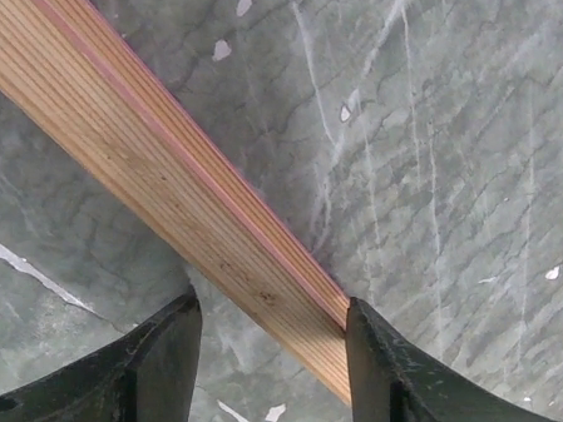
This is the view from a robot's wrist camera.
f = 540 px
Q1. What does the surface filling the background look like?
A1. grey, marble-like stone with pale veins

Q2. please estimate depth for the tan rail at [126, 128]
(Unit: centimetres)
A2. 10.2 centimeters

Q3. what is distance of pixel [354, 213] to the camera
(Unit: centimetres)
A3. 15.4 centimeters

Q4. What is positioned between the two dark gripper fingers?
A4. the end of a long wooden strip

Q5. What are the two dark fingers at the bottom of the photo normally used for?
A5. gripping and picking up objects

